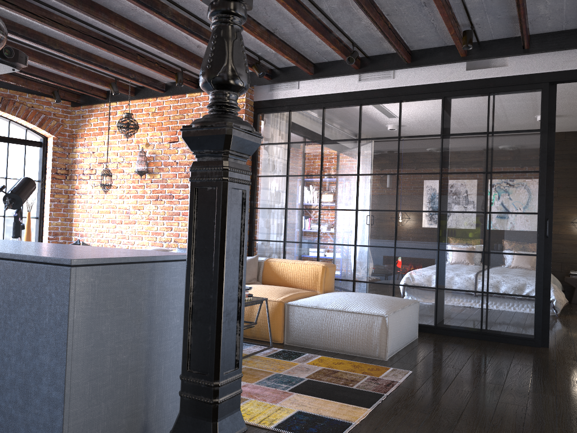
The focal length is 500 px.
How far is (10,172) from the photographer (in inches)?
1561

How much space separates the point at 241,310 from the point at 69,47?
446 cm

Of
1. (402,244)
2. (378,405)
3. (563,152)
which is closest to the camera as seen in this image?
(378,405)

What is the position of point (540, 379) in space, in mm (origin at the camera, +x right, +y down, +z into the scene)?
(1717, 1091, 3410)

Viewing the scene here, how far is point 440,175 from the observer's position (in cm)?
488

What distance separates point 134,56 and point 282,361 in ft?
11.3

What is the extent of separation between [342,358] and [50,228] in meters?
4.99

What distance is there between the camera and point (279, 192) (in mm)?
5737

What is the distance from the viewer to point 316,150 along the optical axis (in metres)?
5.53

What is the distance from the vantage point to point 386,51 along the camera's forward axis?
4.88m

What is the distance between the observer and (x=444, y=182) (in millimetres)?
4871

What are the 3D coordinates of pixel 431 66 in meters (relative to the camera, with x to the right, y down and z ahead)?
(1.42, -1.52, 4.94)

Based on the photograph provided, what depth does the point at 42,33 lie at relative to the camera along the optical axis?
4.76m

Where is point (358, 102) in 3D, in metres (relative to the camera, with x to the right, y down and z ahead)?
(0.75, -1.25, 5.31)

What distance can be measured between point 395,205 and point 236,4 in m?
3.74

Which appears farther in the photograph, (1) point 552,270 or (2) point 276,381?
(1) point 552,270

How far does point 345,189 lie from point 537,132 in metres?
1.90

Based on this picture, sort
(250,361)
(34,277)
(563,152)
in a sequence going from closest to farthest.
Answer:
1. (34,277)
2. (250,361)
3. (563,152)

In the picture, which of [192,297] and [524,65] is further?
[524,65]

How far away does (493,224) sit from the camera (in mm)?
4651

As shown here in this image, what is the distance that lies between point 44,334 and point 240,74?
3.25ft

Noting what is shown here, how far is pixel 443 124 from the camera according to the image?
489 centimetres

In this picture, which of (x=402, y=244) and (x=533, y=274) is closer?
(x=533, y=274)
